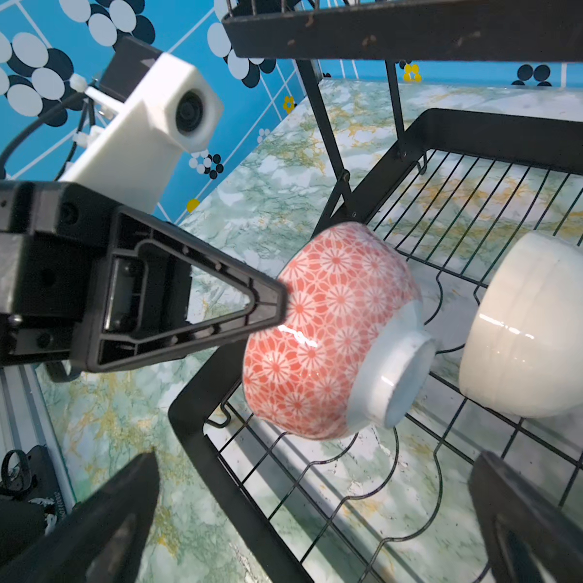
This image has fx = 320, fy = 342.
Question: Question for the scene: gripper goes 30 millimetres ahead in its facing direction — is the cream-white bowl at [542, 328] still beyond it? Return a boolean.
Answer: true

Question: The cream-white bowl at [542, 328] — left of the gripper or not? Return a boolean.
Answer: false

